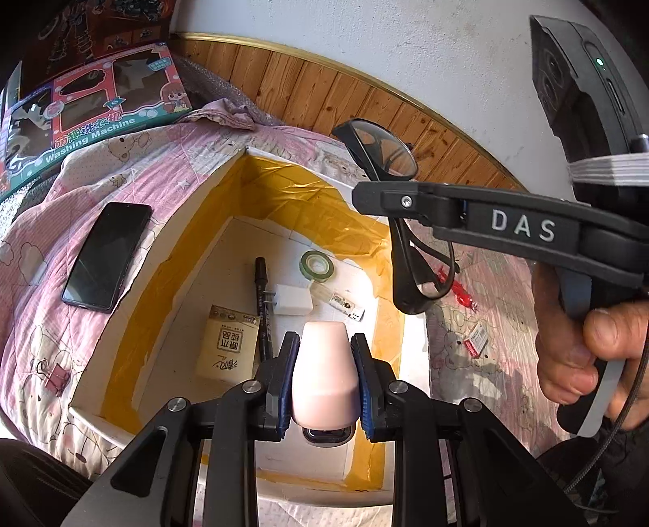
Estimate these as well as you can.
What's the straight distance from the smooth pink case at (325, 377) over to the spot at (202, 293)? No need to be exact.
approximately 23 centimeters
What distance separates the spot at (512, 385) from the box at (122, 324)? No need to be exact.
approximately 61 centimeters
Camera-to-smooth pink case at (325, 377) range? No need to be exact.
approximately 8 centimeters
